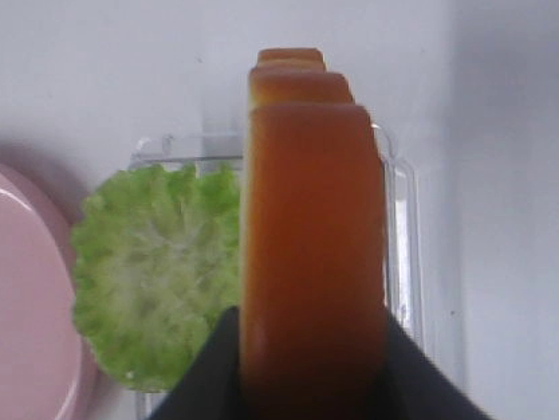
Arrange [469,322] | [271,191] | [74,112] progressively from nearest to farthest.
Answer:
1. [271,191]
2. [469,322]
3. [74,112]

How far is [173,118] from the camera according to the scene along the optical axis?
0.367 meters

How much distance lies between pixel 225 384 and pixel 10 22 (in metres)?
0.392

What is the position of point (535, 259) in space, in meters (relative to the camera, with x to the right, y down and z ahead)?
(0.111, 0.021, 0.290)

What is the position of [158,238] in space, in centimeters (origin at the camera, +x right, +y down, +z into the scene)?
(-5.8, 1.3, 32.3)

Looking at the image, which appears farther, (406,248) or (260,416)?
(406,248)

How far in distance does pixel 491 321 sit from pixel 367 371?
226 millimetres

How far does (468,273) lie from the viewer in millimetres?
304

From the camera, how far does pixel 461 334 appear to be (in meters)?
0.308

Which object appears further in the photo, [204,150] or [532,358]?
[204,150]

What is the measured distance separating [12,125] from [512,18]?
0.304 m

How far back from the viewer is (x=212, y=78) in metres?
0.353

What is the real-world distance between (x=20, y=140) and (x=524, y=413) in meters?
0.325

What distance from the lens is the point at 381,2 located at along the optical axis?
1.015 feet

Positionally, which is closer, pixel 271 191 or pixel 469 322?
pixel 271 191

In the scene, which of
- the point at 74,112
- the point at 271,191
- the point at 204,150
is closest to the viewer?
the point at 271,191

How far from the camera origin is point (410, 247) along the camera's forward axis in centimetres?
31.6

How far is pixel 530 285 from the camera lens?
0.293m

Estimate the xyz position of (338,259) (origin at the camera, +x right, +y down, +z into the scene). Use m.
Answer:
(0.007, 0.006, 0.085)

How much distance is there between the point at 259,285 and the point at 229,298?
26.3 cm

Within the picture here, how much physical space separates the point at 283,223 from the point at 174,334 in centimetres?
25.9

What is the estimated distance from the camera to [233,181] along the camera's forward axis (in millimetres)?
334

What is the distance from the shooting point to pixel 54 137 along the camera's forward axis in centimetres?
41.0
